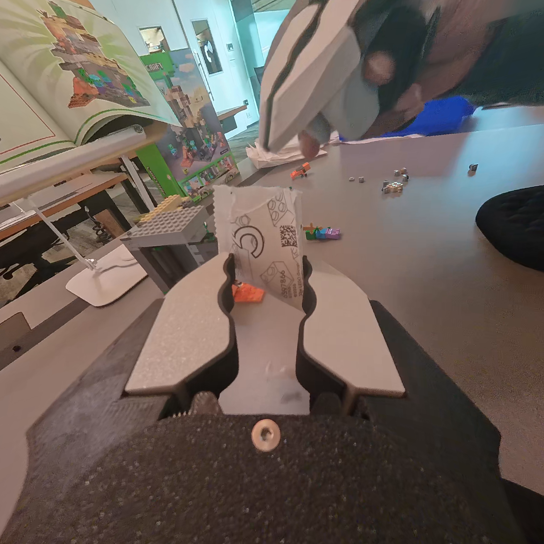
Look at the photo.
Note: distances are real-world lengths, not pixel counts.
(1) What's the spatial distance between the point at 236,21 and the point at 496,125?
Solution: Around 6838 millimetres.
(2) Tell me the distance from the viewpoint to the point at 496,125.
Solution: Around 450 millimetres.
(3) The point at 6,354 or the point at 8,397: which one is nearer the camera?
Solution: The point at 8,397.
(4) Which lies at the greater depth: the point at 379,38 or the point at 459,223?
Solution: The point at 459,223.
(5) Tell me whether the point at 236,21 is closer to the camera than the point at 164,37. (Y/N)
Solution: N.
